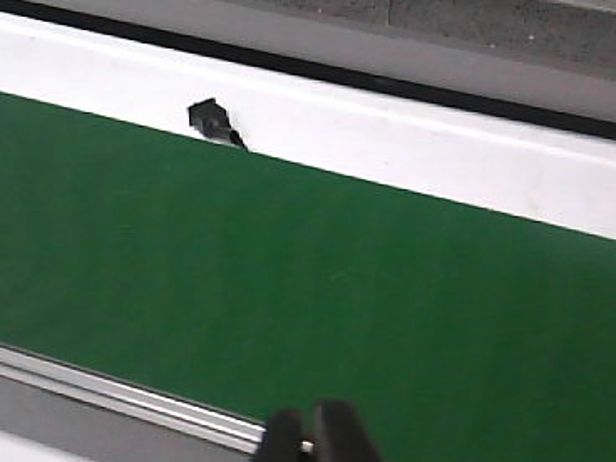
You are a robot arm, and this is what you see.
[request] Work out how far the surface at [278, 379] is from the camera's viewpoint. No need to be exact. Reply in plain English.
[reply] It's roughly 32 centimeters from the lens.
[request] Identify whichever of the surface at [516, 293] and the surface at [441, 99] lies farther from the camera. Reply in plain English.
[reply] The surface at [441, 99], by depth.
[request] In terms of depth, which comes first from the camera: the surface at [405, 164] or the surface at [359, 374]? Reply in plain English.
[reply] I'd say the surface at [359, 374].
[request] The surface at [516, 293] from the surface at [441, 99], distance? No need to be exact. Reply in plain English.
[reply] I get 25 centimeters.
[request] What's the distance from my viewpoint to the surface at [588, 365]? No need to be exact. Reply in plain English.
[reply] Roughly 33 centimeters from the viewpoint.
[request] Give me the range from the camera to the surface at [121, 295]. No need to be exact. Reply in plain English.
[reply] It's 35 centimeters away.
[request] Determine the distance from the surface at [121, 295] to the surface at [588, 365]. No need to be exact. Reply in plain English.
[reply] Roughly 19 centimeters in a straight line.
